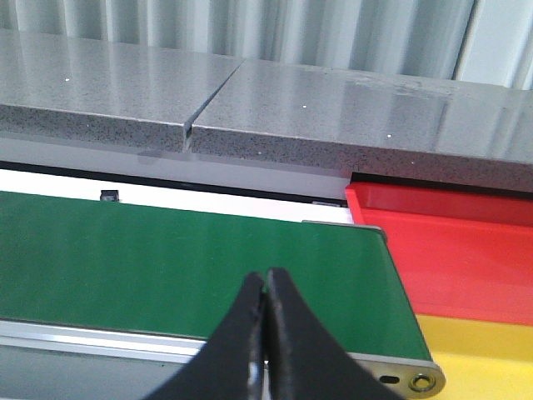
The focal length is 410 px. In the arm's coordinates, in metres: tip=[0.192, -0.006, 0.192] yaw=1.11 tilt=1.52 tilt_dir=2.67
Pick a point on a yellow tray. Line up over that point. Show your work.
Yellow tray: pixel (484, 357)
Spot straight below the gripper: below the image
Offset right in the image ≈ 0.184 m
Offset up in the image ≈ 0.162 m
Image right, in the arm's axes = (cos(yaw), sin(yaw)) = (cos(1.11), sin(1.11)) = (0.445, 0.896)
Image up, in the arm's axes = (-sin(yaw), cos(yaw)) = (-0.896, 0.445)
Move = offset right × image right + offset up × image up = 0.184 × (0.445, 0.896) + 0.162 × (-0.896, 0.445) = (-0.063, 0.237) m
Goal = tip + move = (0.192, -0.006) + (-0.063, 0.237) = (0.129, 0.231) m
Length of the move = √((-0.063)² + 0.237²) = 0.245 m
Lined up before moving (within 0.02 m)? 0.245 ≥ 0.02, so no
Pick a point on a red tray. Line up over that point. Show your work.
Red tray: pixel (461, 246)
Spot straight below the gripper: below the image
Offset right in the image ≈ 0.239 m
Offset up in the image ≈ 0.332 m
Image right, in the arm's axes = (cos(yaw), sin(yaw)) = (cos(1.11), sin(1.11)) = (0.445, 0.896)
Image up, in the arm's axes = (-sin(yaw), cos(yaw)) = (-0.896, 0.445)
Move = offset right × image right + offset up × image up = 0.239 × (0.445, 0.896) + 0.332 × (-0.896, 0.445) = (-0.191, 0.362) m
Goal = tip + move = (0.192, -0.006) + (-0.191, 0.362) = (0.001, 0.356) m
Length of the move = √((-0.191)² + 0.362²) = 0.409 m
Lined up before moving (within 0.02 m)? 0.409 ≥ 0.02, so no
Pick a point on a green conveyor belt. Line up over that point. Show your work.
Green conveyor belt: pixel (86, 262)
Spot straight below the gripper: below the image
Offset right in the image ≈ -0.127 m
Offset up in the image ≈ 0.158 m
Image right, in the arm's axes = (cos(yaw), sin(yaw)) = (cos(1.11), sin(1.11)) = (0.445, 0.896)
Image up, in the arm's axes = (-sin(yaw), cos(yaw)) = (-0.896, 0.445)
Move = offset right × image right + offset up × image up = -0.127 × (0.445, 0.896) + 0.158 × (-0.896, 0.445) = (-0.198, -0.043) m
Goal = tip + move = (0.192, -0.006) + (-0.198, -0.043) = (-0.006, -0.049) m
Length of the move = √((-0.198)² + (-0.043)²) = 0.203 m
Lined up before moving (within 0.02 m)? 0.203 ≥ 0.02, so no
